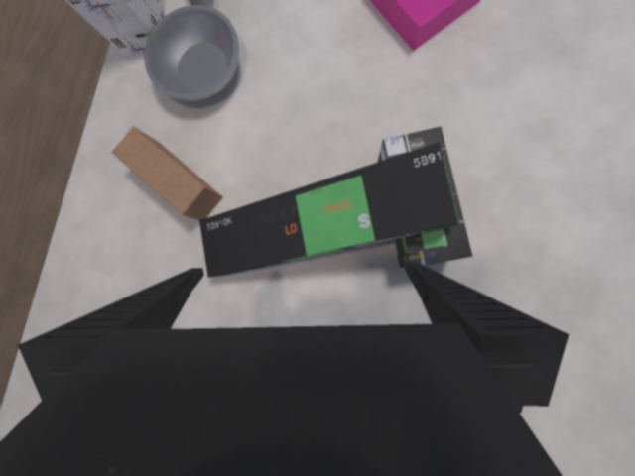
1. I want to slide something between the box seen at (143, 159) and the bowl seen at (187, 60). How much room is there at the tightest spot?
4.4 cm
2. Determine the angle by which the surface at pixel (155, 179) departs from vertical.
90°
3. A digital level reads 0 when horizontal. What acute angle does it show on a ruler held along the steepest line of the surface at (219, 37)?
45°
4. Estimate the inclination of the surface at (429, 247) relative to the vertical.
90°
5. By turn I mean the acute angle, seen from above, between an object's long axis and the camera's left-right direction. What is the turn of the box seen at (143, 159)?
40°
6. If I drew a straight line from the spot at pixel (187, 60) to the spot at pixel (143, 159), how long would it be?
12.6 cm
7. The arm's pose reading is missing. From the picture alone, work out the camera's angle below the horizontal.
82°
